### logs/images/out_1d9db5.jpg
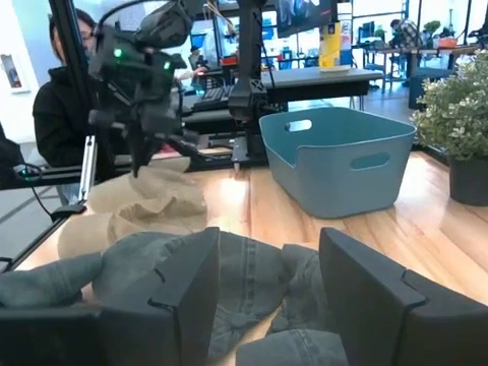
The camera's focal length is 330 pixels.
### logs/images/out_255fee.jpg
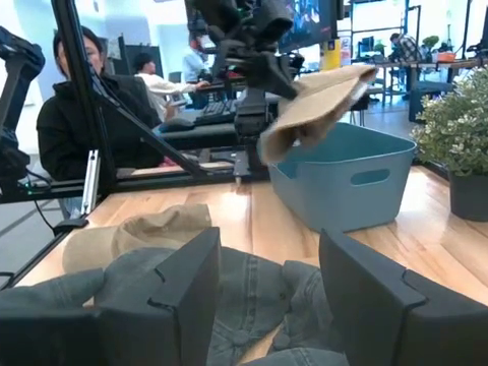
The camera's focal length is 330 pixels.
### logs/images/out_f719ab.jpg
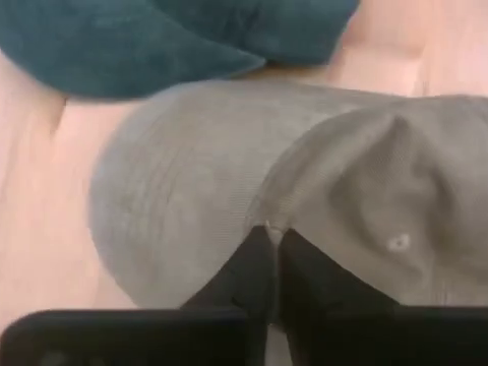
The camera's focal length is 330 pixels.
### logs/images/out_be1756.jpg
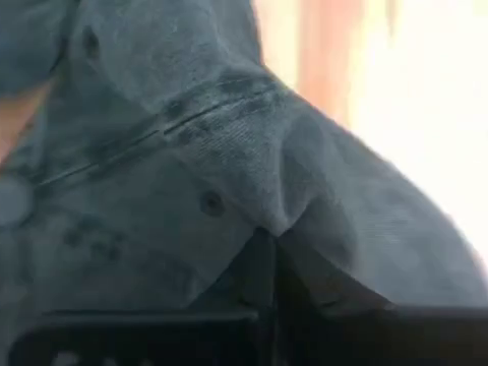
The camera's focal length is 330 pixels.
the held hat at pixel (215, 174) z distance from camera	12 cm.
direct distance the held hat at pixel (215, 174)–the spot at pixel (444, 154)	13 cm.
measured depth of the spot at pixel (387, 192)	16 cm.
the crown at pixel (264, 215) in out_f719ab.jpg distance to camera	12 cm.
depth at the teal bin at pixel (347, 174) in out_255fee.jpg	45 cm.
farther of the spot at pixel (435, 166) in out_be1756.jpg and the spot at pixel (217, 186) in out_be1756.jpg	The spot at pixel (435, 166) in out_be1756.jpg.
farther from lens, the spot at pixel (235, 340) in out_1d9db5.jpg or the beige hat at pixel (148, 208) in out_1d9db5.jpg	The beige hat at pixel (148, 208) in out_1d9db5.jpg.
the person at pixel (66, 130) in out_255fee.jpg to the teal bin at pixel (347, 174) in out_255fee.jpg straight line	105 cm.
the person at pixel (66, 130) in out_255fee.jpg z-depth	115 cm.
